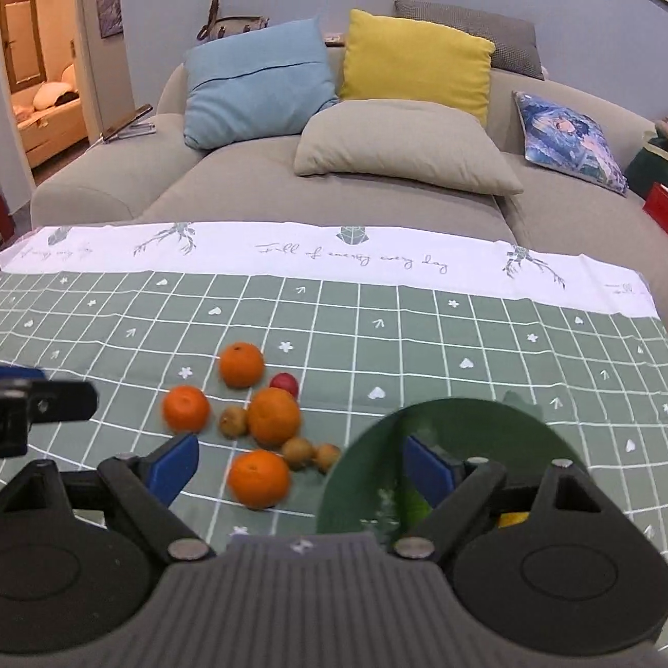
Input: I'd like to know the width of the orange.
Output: around 49 millimeters
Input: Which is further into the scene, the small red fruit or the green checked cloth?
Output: the green checked cloth
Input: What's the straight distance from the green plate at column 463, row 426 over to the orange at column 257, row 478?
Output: around 151 millimeters
